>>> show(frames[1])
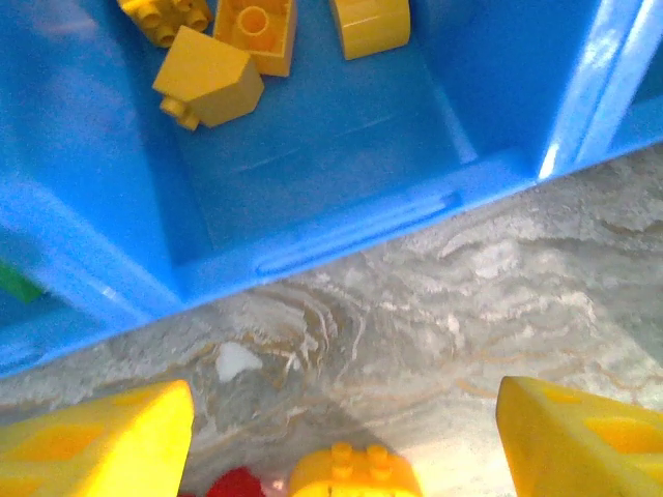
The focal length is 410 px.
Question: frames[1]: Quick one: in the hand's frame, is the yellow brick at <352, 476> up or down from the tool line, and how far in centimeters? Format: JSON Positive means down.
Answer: {"down_cm": 8.4}

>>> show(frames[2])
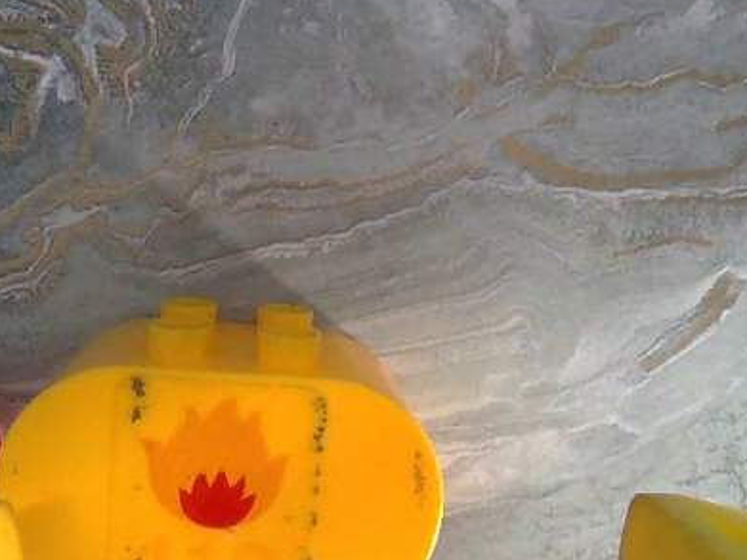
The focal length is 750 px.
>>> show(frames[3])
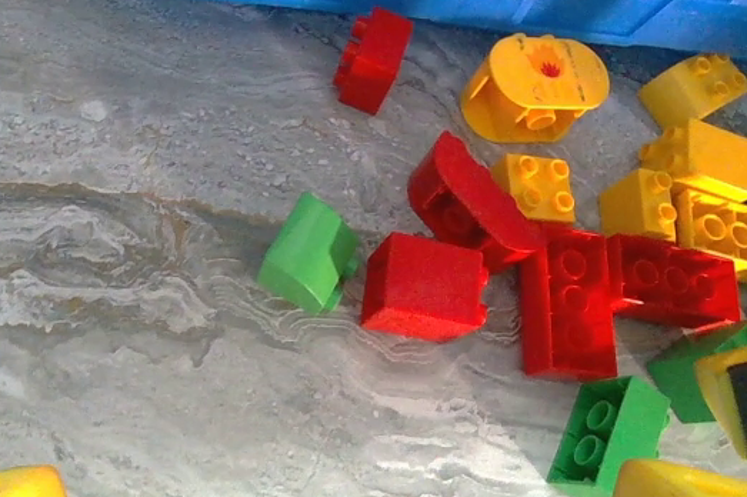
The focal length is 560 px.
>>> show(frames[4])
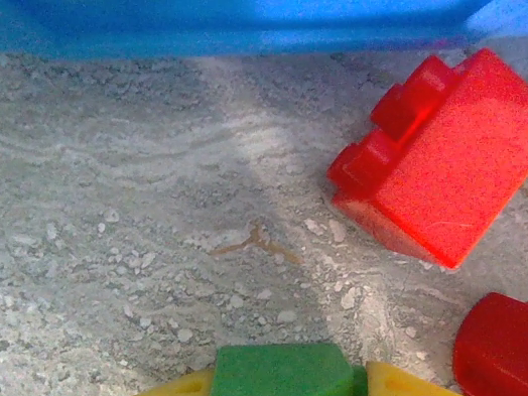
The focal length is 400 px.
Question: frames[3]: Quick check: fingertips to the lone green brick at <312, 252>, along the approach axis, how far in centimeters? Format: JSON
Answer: {"estimate_cm": 12.4}

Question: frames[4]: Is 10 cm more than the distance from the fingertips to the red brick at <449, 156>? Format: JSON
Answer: {"estimate": true}

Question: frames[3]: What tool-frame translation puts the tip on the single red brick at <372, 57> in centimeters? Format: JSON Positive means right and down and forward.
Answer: {"right_cm": 1.5, "down_cm": -5.6, "forward_cm": 18.7}

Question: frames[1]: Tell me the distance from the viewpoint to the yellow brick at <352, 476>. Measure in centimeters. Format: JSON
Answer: {"estimate_cm": 16.5}

